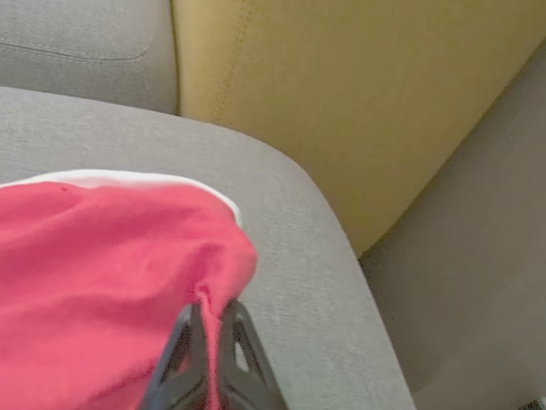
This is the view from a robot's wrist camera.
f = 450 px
pixel (325, 43)/pixel (299, 301) closer to camera: Pixel (299, 301).
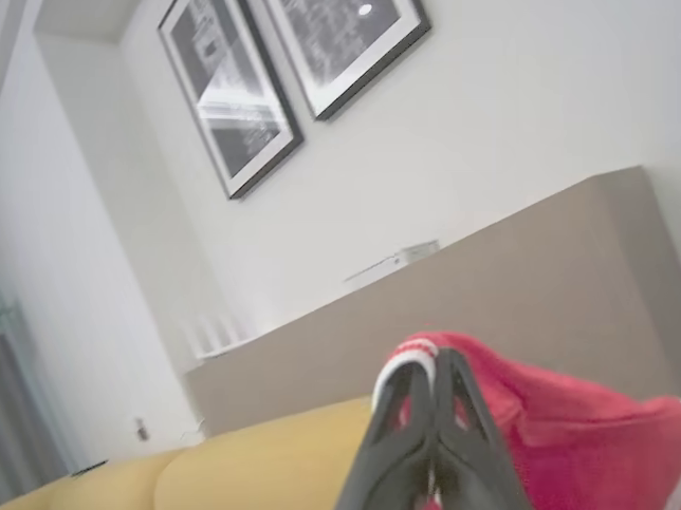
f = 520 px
pixel (241, 124)/pixel (71, 159) closer to camera: Pixel (241, 124).
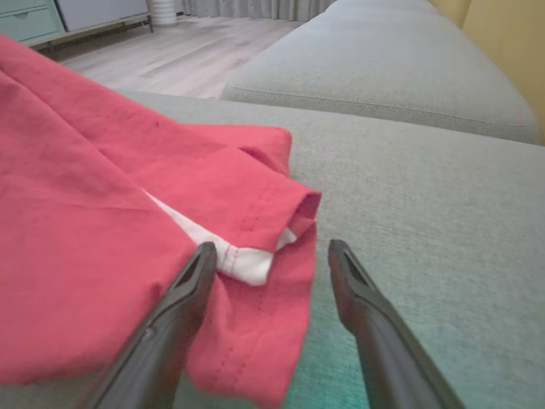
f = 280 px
pixel (25, 341)/pixel (423, 358) closer to camera: Pixel (423, 358).
